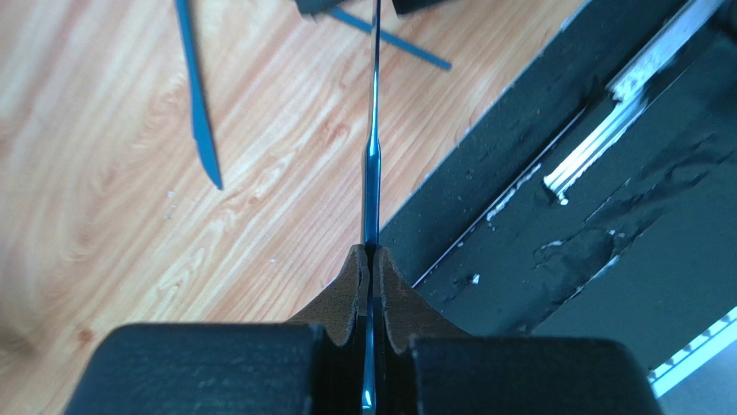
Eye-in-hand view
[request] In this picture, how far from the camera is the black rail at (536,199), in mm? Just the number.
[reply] 202
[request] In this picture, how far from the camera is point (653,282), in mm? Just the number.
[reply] 188
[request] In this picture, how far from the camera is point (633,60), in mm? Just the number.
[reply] 188
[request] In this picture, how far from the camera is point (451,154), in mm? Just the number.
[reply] 215
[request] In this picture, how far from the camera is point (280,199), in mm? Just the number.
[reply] 240
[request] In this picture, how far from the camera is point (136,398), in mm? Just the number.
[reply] 30
